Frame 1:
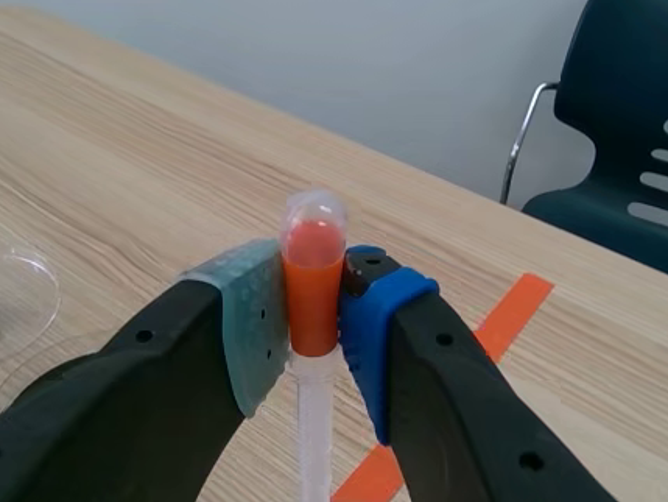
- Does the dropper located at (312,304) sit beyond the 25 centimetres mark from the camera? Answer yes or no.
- no
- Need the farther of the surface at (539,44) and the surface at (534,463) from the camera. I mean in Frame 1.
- the surface at (539,44)
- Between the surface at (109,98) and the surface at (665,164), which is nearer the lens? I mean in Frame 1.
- the surface at (109,98)
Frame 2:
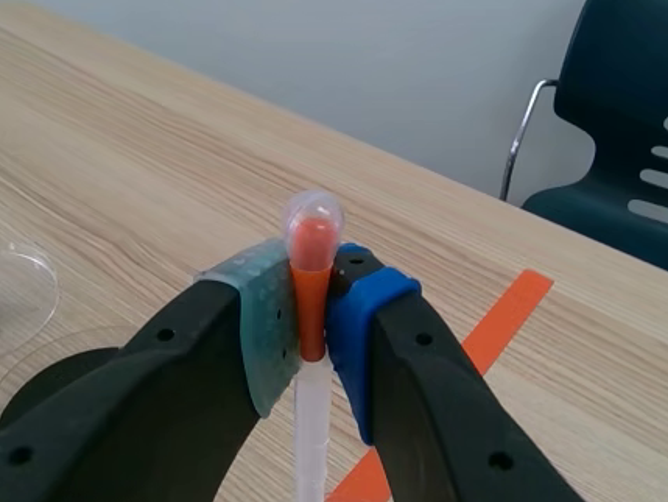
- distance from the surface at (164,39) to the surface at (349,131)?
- approximately 32.6 centimetres
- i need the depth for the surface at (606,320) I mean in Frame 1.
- approximately 33.9 centimetres
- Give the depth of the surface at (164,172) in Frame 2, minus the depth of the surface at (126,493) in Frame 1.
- 36.0 centimetres
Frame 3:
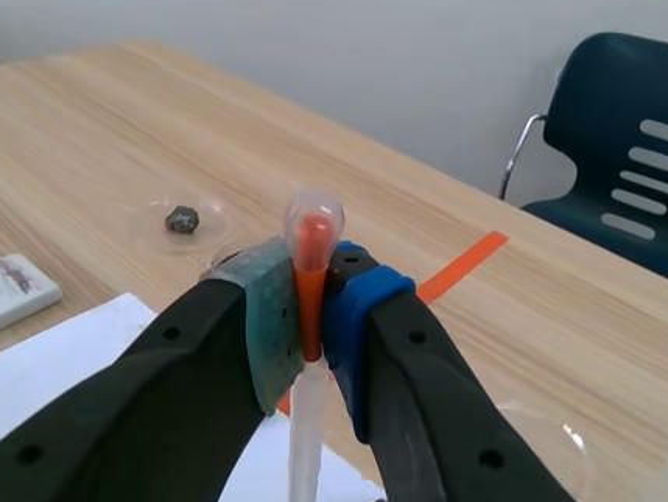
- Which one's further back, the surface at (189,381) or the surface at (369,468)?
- the surface at (369,468)
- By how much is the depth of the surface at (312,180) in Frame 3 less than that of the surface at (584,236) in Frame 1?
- 22.0 centimetres
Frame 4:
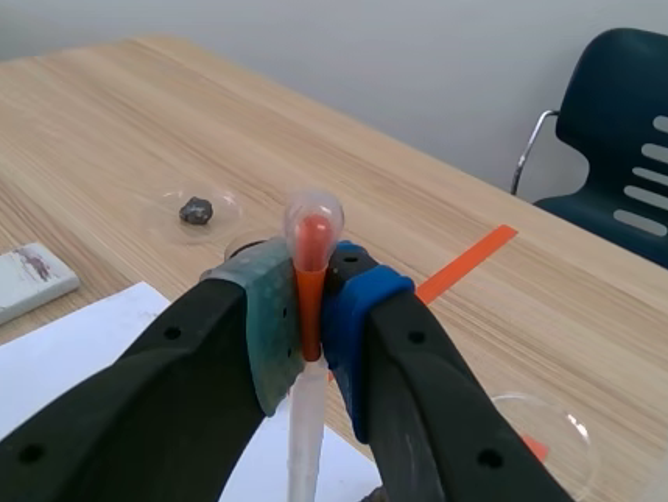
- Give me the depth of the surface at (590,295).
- approximately 54.6 centimetres
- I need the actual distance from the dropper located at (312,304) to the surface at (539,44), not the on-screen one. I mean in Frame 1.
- approximately 90.2 centimetres
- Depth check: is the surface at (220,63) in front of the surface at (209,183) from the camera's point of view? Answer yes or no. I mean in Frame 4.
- no
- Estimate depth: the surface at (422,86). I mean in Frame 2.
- approximately 96.5 centimetres
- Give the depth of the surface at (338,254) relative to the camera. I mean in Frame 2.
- approximately 11.1 centimetres
